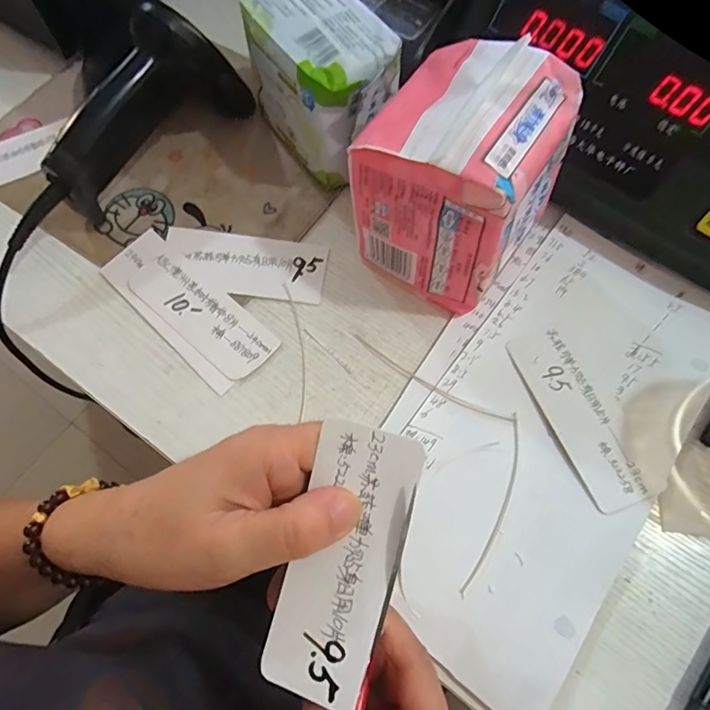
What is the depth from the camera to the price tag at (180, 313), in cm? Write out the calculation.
Edge pixels: (128, 246), (253, 372)
Physical span across the line of sight: about 11.5 cm
Span in the image = sqrt((253 - 128)^2 + (372 - 246)^2) = 177 px
Focal length: about 480 px
Distance = focal length * physical span / span in the image = 480 * 11.5 / 177 = 31.2 cm
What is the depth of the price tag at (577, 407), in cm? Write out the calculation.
Edge pixels: (535, 329), (637, 503)
Physical span across the line of sight: about 12.0 cm
Span in the image = sqrt((637 - 535)^2 + (503 - 329)^2) = 202 px
Distance = focal length * physical span / span in the image = 480 * 12.0 / 202 = 28.5 cm
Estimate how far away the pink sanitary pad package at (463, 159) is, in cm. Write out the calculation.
Edge pixels: (530, 39), (369, 264)
Physical span across the line of sight: about 16.2 cm
Span in the image = sqrt((530 - 369)^2 + (264 - 39)^2) = 277 px
Distance = focal length * physical span / span in the image = 480 * 16.2 / 277 = 28.1 cm
